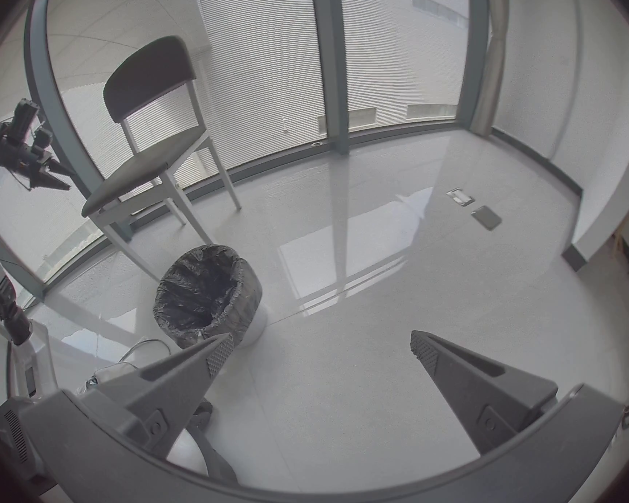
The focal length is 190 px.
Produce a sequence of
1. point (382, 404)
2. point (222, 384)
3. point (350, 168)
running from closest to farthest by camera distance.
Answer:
point (382, 404) < point (222, 384) < point (350, 168)

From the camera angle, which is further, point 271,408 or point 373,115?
point 373,115

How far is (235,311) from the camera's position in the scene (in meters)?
0.337

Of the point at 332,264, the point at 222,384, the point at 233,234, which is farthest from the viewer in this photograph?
the point at 233,234

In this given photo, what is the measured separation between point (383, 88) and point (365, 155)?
1.843ft

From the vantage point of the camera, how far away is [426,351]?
76 millimetres

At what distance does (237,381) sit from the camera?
17.66 inches

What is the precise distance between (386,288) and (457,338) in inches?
10.47

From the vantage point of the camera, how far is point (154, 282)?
0.679 m

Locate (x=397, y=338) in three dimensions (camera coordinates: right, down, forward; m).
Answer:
(0.229, 0.244, 0.470)

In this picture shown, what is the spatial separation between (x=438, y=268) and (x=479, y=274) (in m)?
0.165

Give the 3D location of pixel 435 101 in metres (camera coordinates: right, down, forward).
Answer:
(1.073, -1.313, 1.168)

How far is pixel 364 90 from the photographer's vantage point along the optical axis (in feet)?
3.159

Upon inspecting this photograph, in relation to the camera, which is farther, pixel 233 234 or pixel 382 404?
pixel 233 234

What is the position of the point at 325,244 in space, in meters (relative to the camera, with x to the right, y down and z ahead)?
(0.040, -0.026, 0.697)

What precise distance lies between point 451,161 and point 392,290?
41.56 inches

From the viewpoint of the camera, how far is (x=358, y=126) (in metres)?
1.146

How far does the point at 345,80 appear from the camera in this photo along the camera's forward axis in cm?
75.5

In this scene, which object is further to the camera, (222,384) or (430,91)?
(430,91)

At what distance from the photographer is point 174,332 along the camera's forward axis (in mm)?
301

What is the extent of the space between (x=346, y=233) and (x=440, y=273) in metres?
0.370

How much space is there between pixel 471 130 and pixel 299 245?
2074 mm

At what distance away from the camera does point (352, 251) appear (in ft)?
2.173
